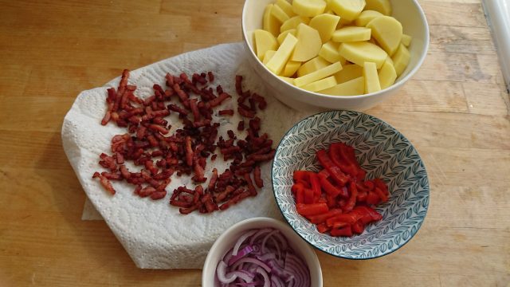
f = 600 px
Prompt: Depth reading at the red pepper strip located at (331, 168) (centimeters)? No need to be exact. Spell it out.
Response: Fifty-seven centimetres

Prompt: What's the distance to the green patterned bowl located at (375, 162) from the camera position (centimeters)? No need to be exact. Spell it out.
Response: Fifty-eight centimetres

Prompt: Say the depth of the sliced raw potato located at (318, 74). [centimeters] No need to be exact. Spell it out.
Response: Fifty-eight centimetres

